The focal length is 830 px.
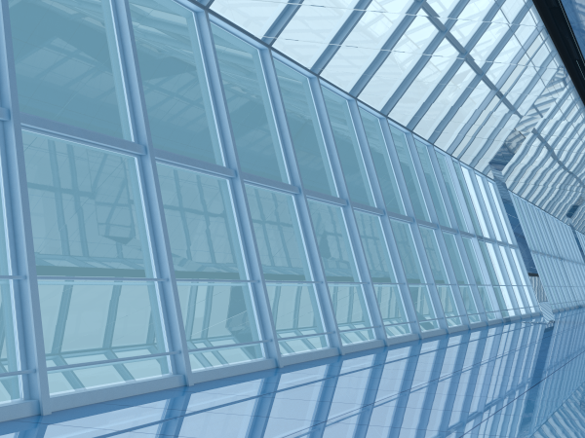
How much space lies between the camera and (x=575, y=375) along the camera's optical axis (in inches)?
383

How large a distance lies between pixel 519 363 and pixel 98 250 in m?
34.9

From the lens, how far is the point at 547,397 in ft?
25.6

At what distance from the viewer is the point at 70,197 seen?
45.6 metres

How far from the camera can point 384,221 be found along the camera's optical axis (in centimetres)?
1605

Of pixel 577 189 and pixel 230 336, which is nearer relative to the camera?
pixel 577 189

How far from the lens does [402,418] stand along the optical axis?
21.5 feet

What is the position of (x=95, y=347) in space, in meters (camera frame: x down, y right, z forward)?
(5.89, -9.47, 43.08)

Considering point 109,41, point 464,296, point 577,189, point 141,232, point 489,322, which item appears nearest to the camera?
point 489,322

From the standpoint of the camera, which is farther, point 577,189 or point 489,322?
point 577,189

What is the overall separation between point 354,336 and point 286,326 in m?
3.44

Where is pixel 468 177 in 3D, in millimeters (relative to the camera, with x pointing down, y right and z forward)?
(-1189, 5062, 23990)

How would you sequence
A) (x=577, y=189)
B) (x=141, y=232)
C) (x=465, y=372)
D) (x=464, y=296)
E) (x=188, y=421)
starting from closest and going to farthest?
(x=188, y=421)
(x=465, y=372)
(x=577, y=189)
(x=464, y=296)
(x=141, y=232)

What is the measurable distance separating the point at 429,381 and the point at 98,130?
1528 inches

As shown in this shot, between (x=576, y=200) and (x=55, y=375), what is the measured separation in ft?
90.0

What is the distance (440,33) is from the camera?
31.7ft

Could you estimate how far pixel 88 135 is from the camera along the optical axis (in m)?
7.90

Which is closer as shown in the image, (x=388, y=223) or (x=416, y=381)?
(x=416, y=381)

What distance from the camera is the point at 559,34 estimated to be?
9142mm

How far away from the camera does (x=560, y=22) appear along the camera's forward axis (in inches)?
340

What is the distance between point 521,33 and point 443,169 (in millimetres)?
29980

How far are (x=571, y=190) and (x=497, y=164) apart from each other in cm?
468

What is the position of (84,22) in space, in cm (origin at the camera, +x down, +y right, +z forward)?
(-1142, -1230, 4793)
